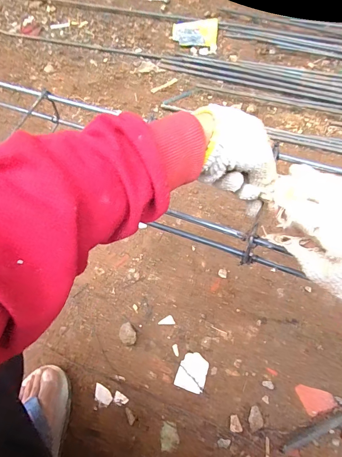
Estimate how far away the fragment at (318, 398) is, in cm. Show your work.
Endpoints: (300, 384), (316, 415)
True span: about 5.9 cm
Apparent span = sqrt((316 - 300)^2 + (415 - 384)^2) = 35 px
Focal length: about 300 px
Distance from the camera = focal length * true span / apparent span = 300 * 5.9 / 35 = 50.6 cm
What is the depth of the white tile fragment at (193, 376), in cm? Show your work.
Endpoints: (199, 353), (185, 390)
True span: about 7.0 cm
Apparent span = sqrt((199 - 185)^2 + (390 - 353)^2) = 40 px
Distance from the camera = focal length * true span / apparent span = 300 * 7.0 / 40 = 52.5 cm
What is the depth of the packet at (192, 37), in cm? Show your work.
Endpoints: (171, 34), (217, 34)
True span: about 14.7 cm
Apparent span = 217 - 171 = 46 px
Distance from the camera = focal length * true span / apparent span = 300 * 14.7 / 46 = 95.9 cm
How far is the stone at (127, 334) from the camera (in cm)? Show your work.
Endpoints: (127, 322), (127, 346)
True span: about 4.4 cm
Apparent span = 346 - 322 = 24 px
Distance from the camera = focal length * true span / apparent span = 300 * 4.4 / 24 = 55.0 cm
